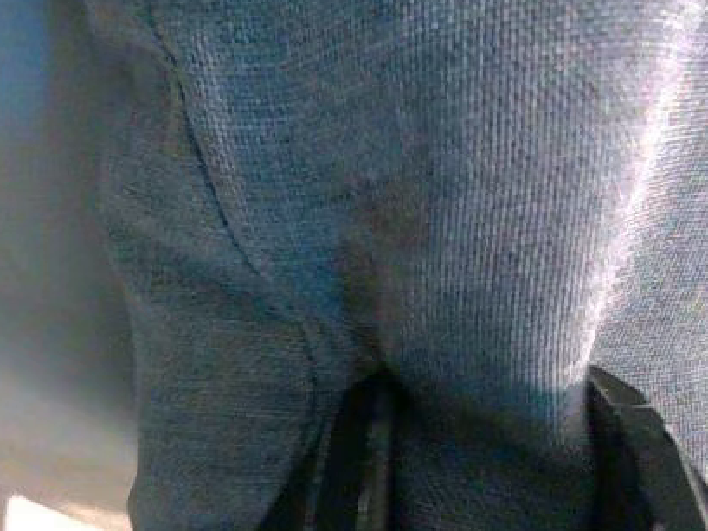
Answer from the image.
<question>Find the depth of the surface at (682, 9). In m, please.</question>
<answer>0.074 m</answer>
<question>Depth reading at the surface at (180, 115)? In m, please.</question>
<answer>0.088 m</answer>
<question>Depth to the surface at (322, 196), please. In m, please.</question>
<answer>0.088 m</answer>
<question>Compute the depth of the surface at (241, 33) in camera coordinates. In m, please.</question>
<answer>0.083 m</answer>
